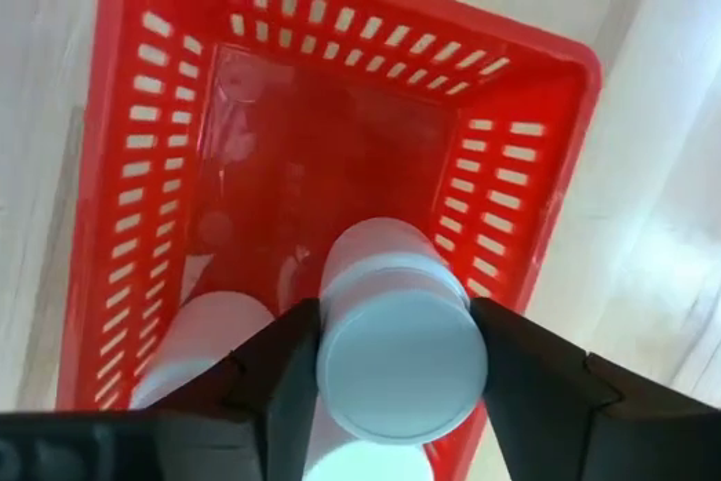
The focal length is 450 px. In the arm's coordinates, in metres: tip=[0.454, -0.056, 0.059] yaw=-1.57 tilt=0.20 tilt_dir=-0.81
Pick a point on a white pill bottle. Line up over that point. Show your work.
White pill bottle: pixel (399, 361)
Spot straight below the gripper: (406, 321)
Gap right in the picture ≈ -0.007 m
Gap up in the picture ≈ 0.001 m
Picture right, in the arm's axes = (cos(yaw), sin(yaw)) = (cos(-1.57), sin(-1.57)) = (0.001, -1.000)
Picture up, in the arm's axes = (-sin(yaw), cos(yaw)) = (1.000, 0.001)
Move = gap right × picture right + gap up × picture up = -0.007 × (0.001, -1.000) + 0.001 × (1.000, 0.001) = (0.001, 0.007) m
Target = tip + move = (0.454, -0.056) + (0.001, 0.007) = (0.455, -0.049) m
Length of the move = √(0.001² + 0.007²) = 0.007 m
Lined up to begin with (within 0.02 m)? 0.007 < 0.02, so yes
